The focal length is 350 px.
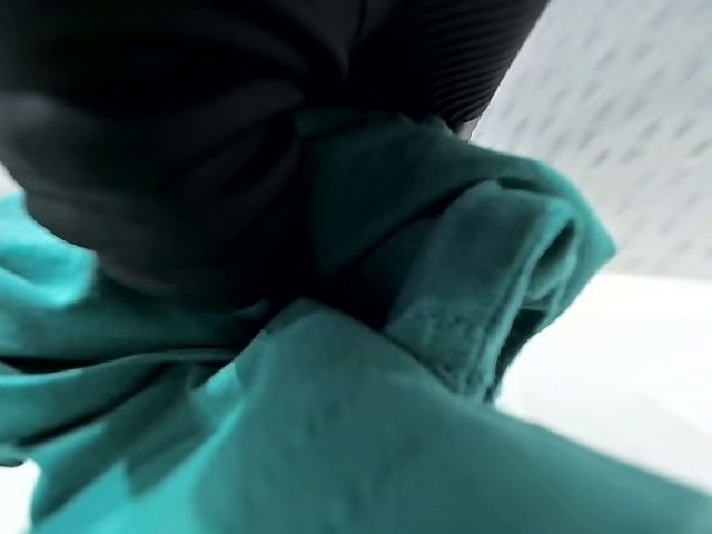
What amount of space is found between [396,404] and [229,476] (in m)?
0.030

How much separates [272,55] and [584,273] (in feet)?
0.236

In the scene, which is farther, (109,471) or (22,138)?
(109,471)

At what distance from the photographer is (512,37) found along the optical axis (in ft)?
0.261

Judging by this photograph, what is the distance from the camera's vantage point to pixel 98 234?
6.4cm

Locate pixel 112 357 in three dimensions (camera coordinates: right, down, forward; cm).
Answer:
(-4.8, 1.6, 7.5)

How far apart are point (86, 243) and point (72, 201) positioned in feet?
0.035

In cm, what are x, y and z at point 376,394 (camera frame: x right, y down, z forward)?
(0.6, 1.9, 5.9)

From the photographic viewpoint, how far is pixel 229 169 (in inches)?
2.37

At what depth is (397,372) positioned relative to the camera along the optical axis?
0.200 feet

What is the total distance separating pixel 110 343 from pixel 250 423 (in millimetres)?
37

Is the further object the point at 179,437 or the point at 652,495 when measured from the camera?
the point at 179,437

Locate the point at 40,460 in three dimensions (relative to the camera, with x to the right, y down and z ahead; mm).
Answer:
(-64, 38, 75)

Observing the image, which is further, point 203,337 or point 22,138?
point 203,337

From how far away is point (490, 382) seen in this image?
69 millimetres

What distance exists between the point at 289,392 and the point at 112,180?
44mm

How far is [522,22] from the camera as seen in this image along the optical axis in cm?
7.7

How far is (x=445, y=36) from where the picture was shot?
81 millimetres

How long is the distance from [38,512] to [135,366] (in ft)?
0.118

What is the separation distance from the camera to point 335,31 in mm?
62

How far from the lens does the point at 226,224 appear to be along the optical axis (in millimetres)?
65
